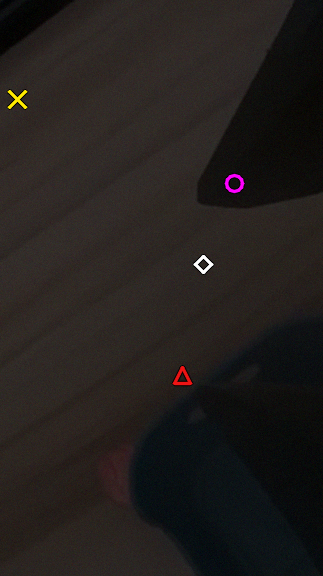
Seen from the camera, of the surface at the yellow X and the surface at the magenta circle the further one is the surface at the yellow X.
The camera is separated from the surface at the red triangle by 274 mm.
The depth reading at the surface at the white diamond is 293 mm.
